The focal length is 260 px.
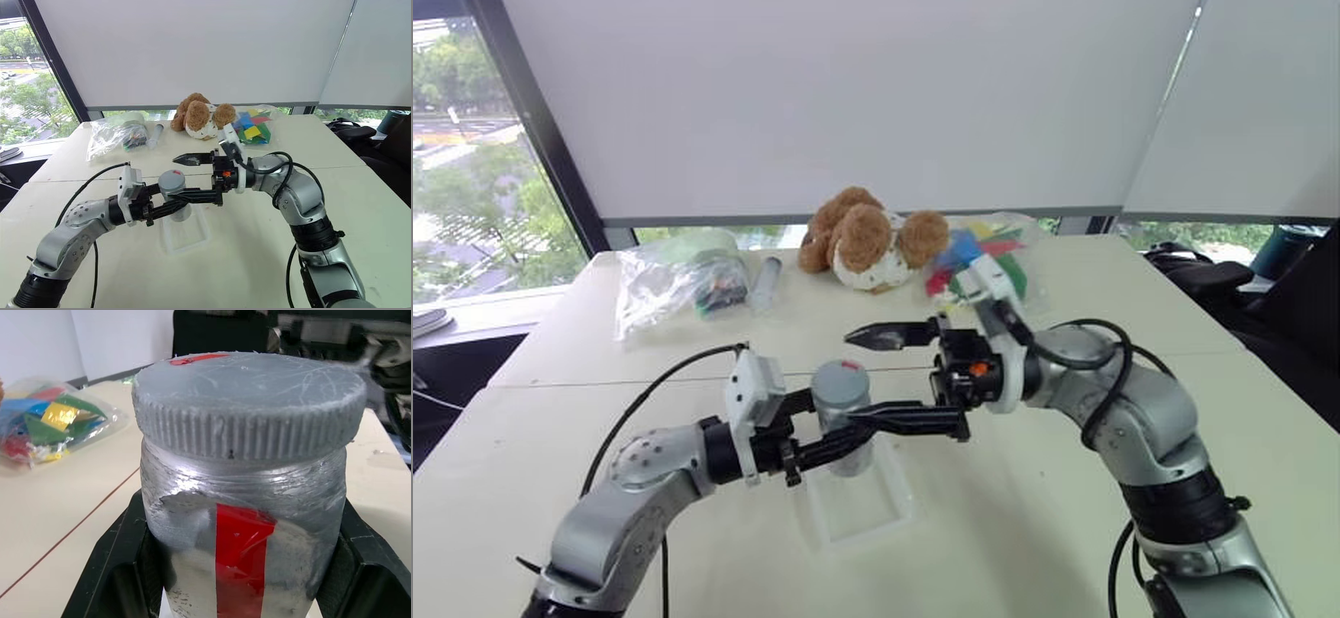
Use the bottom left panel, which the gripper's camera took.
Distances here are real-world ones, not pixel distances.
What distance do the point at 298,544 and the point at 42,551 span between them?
0.26 metres

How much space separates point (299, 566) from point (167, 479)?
0.04 m

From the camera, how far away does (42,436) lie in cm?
36.4

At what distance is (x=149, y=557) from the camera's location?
65 mm

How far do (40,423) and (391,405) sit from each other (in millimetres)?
422

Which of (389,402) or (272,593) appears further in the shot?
(389,402)

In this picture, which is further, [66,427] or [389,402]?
[66,427]

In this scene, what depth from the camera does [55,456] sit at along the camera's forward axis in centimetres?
38.2

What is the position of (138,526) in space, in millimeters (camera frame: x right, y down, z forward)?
(-17, 16, 66)

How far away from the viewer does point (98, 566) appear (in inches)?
2.25

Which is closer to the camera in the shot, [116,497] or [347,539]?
[347,539]

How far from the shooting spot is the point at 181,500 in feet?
0.18

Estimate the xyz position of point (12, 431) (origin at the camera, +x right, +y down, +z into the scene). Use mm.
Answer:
(-258, -43, 343)

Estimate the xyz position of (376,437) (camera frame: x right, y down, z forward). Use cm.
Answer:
(30.1, -4.7, 45.2)

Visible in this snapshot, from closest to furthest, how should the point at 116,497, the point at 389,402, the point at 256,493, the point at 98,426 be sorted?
the point at 256,493 → the point at 389,402 → the point at 116,497 → the point at 98,426

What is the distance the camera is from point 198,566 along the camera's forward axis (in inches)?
2.38

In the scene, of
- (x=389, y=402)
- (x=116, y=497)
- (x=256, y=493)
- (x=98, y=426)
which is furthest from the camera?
(x=98, y=426)

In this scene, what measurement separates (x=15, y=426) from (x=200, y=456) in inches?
15.57

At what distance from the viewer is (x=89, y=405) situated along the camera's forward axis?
0.42 meters

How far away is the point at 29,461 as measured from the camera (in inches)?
13.98

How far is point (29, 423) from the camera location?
14.05 inches

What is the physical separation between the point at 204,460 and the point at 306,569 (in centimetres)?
3.6
